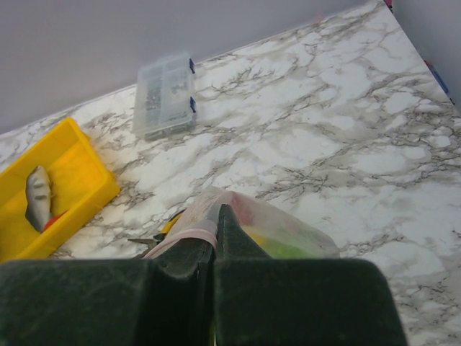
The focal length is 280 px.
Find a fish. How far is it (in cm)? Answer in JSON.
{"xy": [39, 215], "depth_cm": 59.6}
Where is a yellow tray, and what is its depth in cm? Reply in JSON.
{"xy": [83, 187], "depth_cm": 62.7}
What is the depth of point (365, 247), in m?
0.413
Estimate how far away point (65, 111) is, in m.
0.777
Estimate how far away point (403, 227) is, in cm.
41.0
